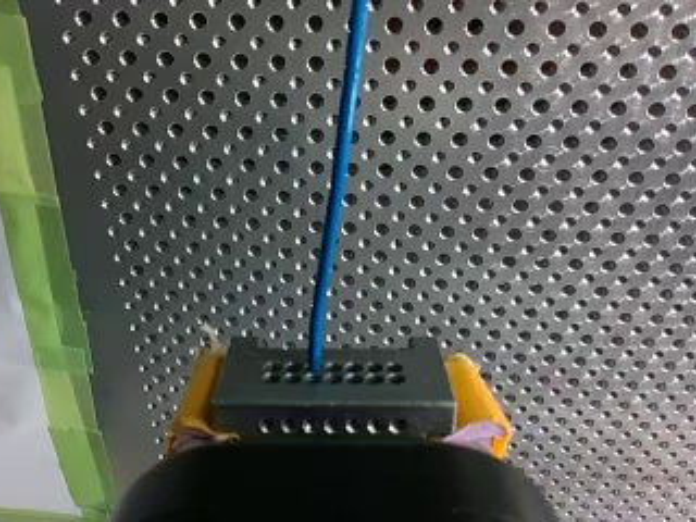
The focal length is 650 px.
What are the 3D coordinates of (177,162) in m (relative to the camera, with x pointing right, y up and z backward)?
(-0.101, 0.059, -0.387)

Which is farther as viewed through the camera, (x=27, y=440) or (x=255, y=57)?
(x=27, y=440)

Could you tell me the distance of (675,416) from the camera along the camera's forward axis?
19.01 inches

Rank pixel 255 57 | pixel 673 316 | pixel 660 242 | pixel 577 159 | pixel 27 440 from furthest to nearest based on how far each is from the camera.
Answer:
pixel 27 440 → pixel 673 316 → pixel 660 242 → pixel 577 159 → pixel 255 57

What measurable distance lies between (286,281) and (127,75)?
0.520 feet

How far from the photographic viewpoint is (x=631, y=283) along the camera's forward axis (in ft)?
1.374

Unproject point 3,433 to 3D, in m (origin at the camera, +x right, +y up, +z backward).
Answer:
(-0.289, -0.145, -0.538)

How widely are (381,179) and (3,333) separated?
304mm

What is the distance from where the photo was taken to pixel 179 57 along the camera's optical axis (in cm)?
35.0

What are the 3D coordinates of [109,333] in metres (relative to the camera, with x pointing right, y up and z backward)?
(-0.171, -0.052, -0.465)

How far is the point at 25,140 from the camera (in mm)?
381

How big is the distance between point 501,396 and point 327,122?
24.3cm

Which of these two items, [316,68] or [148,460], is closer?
[316,68]

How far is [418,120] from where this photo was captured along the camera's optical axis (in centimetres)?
36.4

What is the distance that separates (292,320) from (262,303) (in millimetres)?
26

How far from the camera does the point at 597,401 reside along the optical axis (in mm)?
484

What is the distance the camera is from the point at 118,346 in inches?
18.53

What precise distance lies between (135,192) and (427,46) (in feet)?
0.628

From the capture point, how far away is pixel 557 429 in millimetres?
497

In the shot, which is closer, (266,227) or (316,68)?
(316,68)

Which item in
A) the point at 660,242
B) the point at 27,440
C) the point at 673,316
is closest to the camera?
the point at 660,242

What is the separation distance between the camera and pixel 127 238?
0.417 m

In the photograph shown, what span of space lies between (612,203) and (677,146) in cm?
4.4
